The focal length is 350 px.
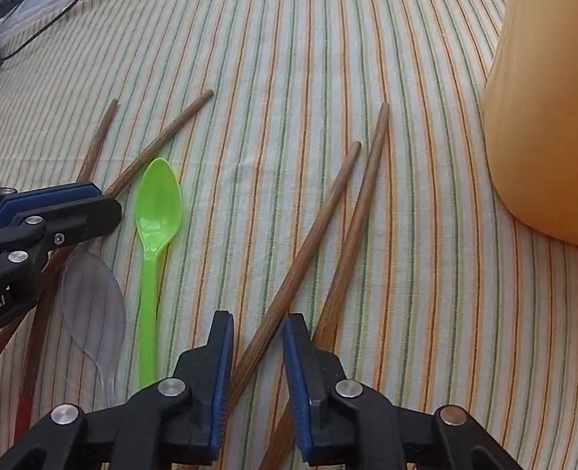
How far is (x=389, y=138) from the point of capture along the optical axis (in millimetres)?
144

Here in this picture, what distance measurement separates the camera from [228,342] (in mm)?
102

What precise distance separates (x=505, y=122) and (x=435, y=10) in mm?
107

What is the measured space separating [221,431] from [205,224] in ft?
0.306

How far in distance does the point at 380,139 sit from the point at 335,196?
0.109ft

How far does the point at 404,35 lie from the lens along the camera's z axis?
6.26 inches

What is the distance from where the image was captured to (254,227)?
142 millimetres

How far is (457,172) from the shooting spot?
13.5cm

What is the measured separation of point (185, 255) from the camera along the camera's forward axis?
0.469 ft

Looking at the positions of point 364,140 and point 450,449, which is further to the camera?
point 364,140

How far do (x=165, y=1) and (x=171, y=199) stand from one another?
0.170 metres

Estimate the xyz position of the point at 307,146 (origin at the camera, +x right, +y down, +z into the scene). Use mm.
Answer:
(8, -39, 149)

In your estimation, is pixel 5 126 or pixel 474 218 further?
pixel 5 126

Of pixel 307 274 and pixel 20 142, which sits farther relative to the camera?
pixel 20 142

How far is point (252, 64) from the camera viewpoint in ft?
0.548

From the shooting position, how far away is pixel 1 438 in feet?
0.419

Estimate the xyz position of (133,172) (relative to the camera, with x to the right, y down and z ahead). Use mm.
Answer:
(-76, -31, 158)

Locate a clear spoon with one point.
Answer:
[94, 298]
